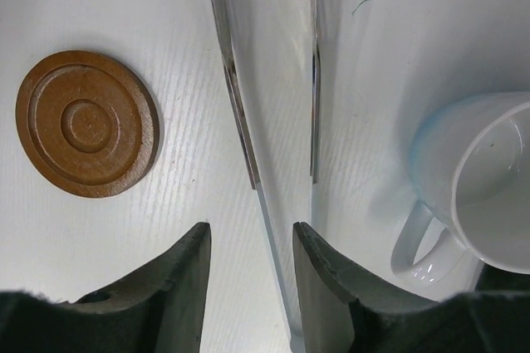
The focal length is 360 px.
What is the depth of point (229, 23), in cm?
24.4
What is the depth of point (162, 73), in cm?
25.8
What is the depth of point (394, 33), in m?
0.234
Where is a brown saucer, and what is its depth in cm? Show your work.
Location: (86, 110)
Edges: (87, 51), (87, 196)
Apparent size = 196 − 51 = 145 px
Physical size ≈ 10.7 cm
Distance = focal length × physical size / apparent size = 360 × 10.7 / 145 = 26.6 cm
